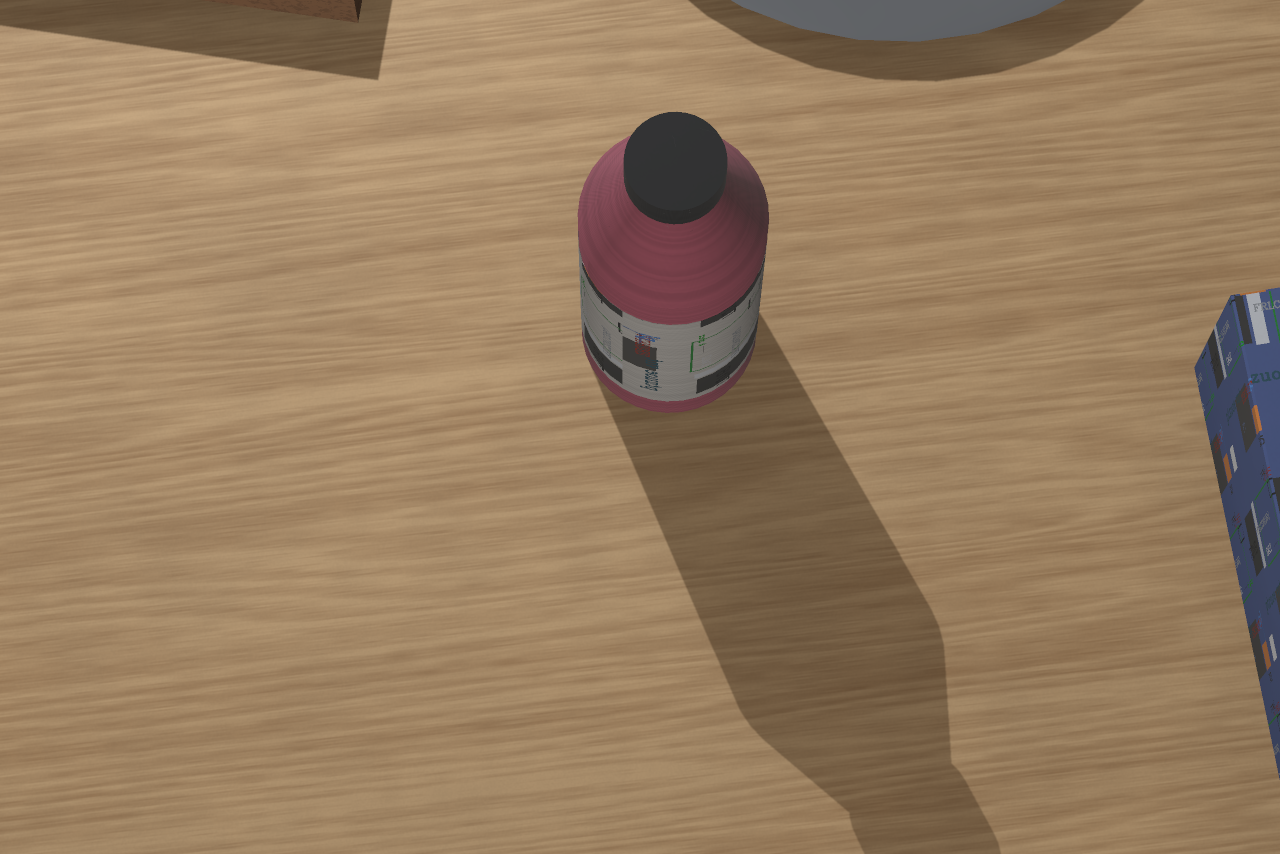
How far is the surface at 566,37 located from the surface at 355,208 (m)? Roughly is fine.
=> 0.1 metres
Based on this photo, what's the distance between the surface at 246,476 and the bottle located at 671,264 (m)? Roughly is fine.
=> 0.2 metres
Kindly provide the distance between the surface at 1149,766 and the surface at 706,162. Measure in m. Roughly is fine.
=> 0.3 metres
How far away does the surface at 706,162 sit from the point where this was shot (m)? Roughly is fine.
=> 1.2 metres
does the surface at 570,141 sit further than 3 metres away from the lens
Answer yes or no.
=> No
